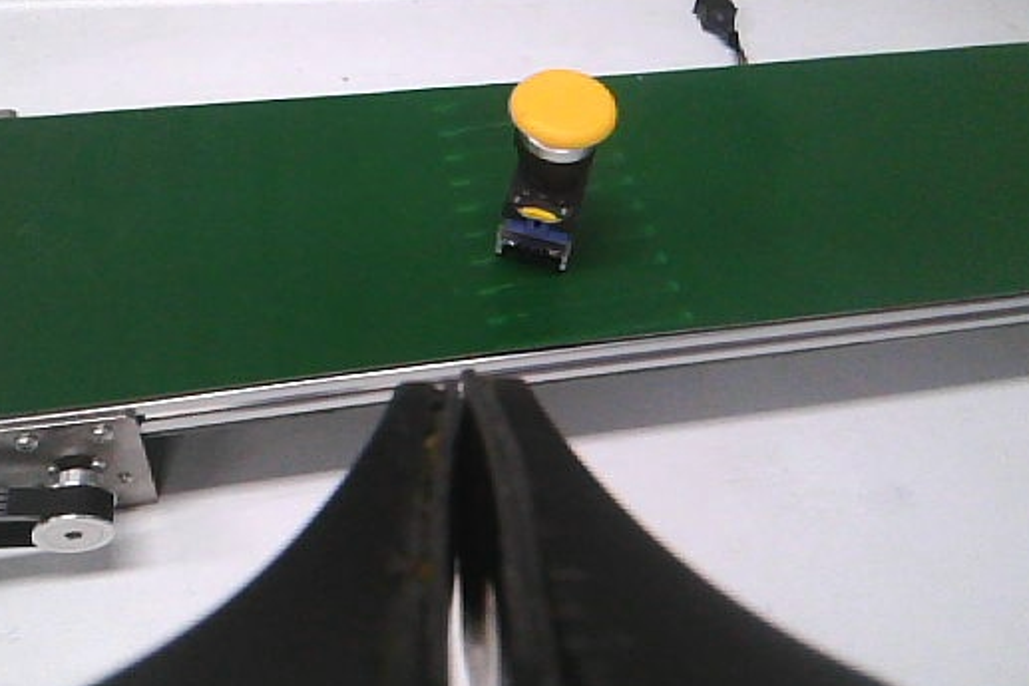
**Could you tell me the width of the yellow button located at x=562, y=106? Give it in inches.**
Around 1.4 inches, I'd say.

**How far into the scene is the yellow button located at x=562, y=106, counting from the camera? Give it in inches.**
Roughly 13.4 inches.

